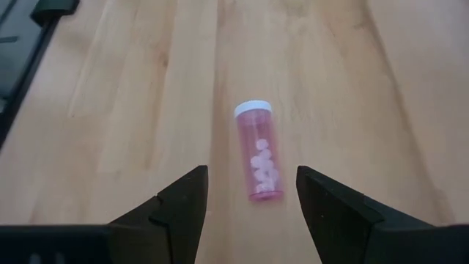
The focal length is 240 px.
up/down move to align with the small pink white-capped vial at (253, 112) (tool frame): up: 1.2 centimeters
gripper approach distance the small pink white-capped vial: 6.0 centimeters
